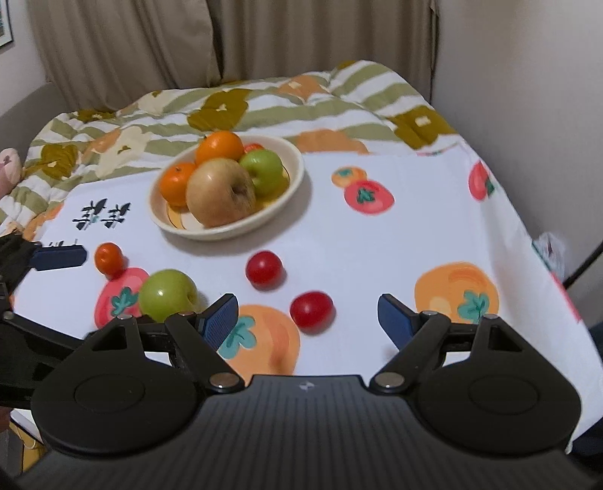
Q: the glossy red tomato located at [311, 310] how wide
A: 1.3 inches
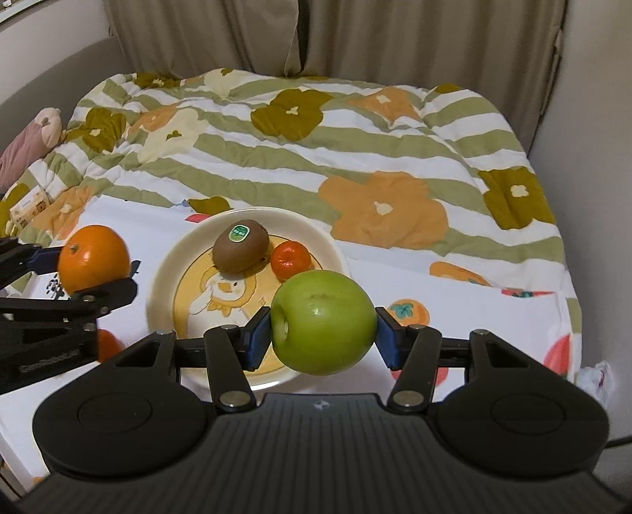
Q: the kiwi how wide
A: 2.4 inches
